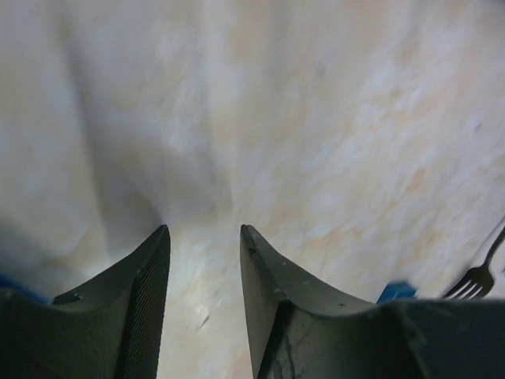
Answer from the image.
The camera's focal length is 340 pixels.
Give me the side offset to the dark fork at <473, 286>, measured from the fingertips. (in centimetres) 27.0 centimetres to the right
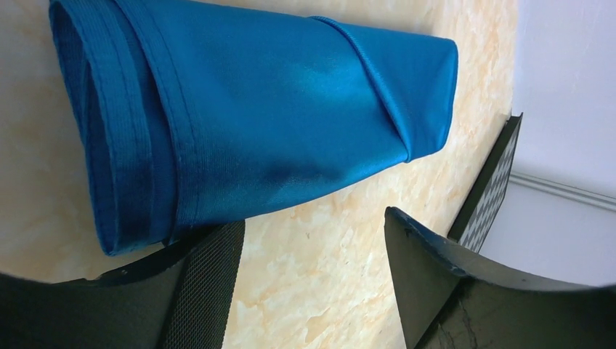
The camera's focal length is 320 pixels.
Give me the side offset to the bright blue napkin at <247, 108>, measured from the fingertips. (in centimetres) 2.3 centimetres to the left
